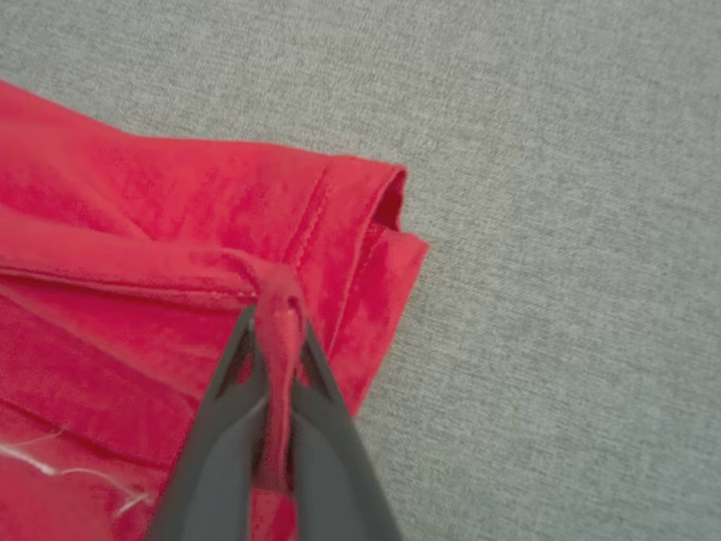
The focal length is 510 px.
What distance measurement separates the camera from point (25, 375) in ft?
0.428

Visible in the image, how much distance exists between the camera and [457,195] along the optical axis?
16.4 cm

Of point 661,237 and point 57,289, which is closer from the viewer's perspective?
point 57,289

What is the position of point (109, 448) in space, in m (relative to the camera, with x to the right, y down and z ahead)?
(-0.068, 0.049, 0.129)

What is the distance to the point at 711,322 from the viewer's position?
0.533 ft

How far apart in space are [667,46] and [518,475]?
14.7 centimetres

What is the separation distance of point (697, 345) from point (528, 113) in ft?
0.268

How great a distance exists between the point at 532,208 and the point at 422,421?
0.233 feet

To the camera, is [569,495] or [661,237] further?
[661,237]

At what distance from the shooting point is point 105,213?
13.7 centimetres

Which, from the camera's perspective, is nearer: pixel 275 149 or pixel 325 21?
pixel 275 149

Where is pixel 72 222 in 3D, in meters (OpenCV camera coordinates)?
(-0.084, -0.014, 0.137)

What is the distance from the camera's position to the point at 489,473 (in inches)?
5.71

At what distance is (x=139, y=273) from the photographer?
0.127 meters

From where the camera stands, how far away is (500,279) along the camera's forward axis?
0.158m

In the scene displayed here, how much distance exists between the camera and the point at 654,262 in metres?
0.165

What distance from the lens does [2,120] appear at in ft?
0.484

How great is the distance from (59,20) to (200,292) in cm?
12.4

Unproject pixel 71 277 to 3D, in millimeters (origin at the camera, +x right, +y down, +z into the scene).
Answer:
(-78, 2, 127)

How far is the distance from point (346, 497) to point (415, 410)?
0.084 m

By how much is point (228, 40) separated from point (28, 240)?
0.313 ft
